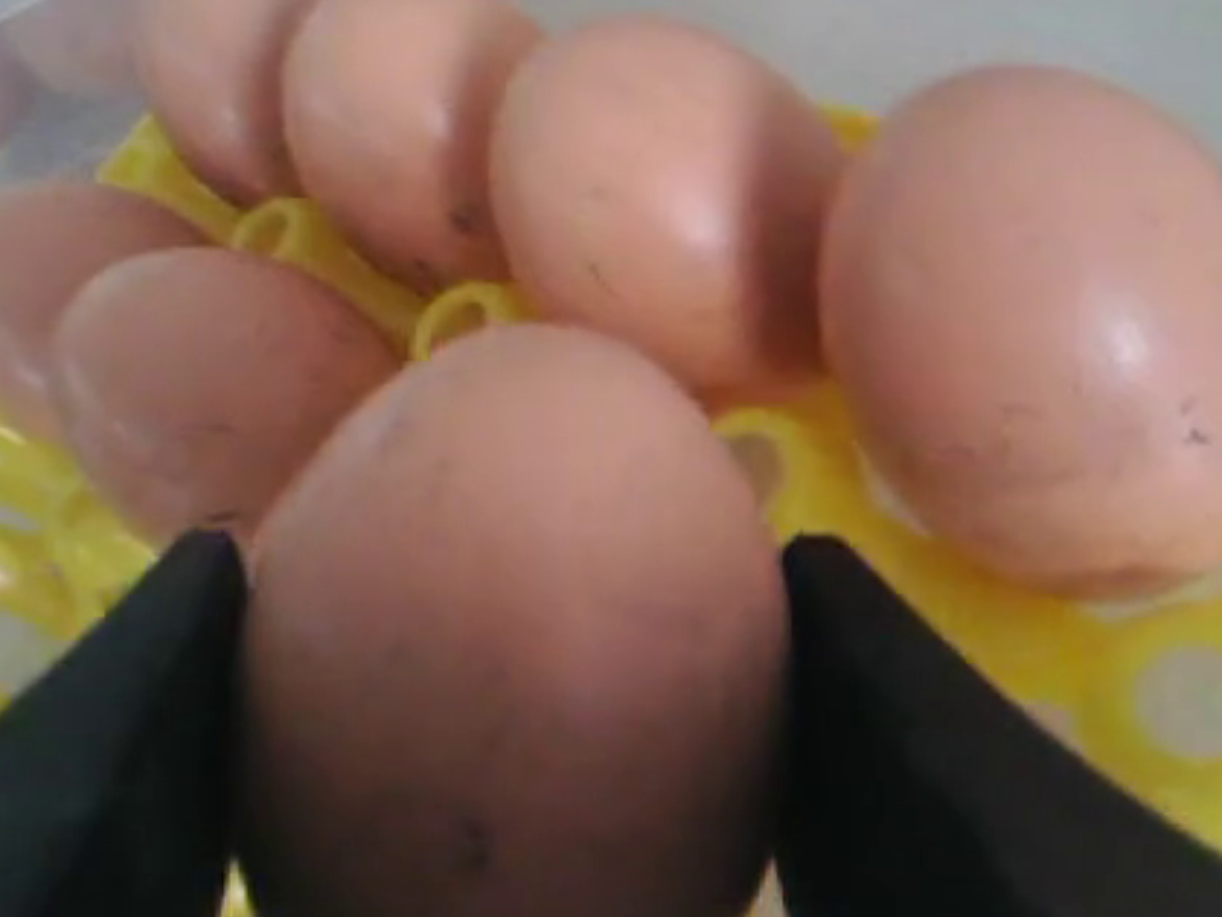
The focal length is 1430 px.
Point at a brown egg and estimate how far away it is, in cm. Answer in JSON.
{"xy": [513, 647], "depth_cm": 8.9}
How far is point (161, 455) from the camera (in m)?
0.189
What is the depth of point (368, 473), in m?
0.096
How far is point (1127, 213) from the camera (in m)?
0.130
